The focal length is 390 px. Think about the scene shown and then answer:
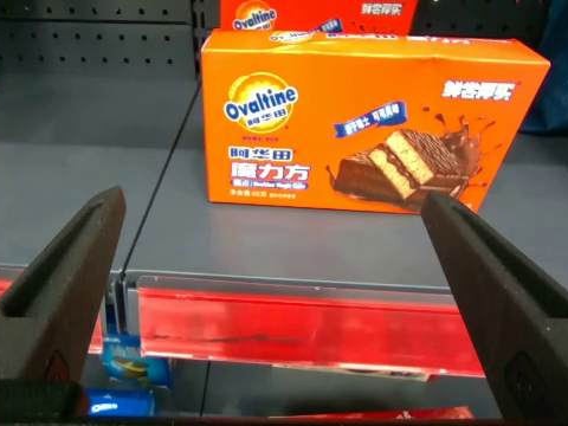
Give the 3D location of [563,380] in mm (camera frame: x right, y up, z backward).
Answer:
(47, -29, -71)

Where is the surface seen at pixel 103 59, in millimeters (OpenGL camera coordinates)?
(-212, 180, -436)

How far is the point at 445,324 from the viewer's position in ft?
0.744

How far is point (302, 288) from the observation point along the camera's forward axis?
22.0cm

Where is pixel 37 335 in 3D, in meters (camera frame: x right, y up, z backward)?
(-0.044, -0.022, -0.066)

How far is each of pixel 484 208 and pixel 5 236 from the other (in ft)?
1.074

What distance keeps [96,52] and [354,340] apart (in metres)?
0.415

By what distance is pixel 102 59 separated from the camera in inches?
17.06

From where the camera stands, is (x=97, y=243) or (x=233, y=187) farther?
(x=233, y=187)

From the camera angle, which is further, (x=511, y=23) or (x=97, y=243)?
(x=511, y=23)

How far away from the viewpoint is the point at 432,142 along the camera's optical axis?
9.83 inches

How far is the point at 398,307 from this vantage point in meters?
0.223

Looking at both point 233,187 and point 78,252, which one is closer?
point 78,252

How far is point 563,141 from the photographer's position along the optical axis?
38.4cm

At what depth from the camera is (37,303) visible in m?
0.074

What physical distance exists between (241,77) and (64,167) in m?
0.166

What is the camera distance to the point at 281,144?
251 mm

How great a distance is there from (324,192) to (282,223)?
0.036 meters

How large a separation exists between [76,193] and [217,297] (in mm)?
137

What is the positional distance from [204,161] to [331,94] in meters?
0.125

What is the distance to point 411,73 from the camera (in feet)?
0.745

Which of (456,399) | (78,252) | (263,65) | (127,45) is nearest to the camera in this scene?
(78,252)

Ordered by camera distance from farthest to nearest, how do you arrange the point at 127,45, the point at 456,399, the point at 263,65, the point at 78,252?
the point at 456,399 > the point at 127,45 > the point at 263,65 > the point at 78,252
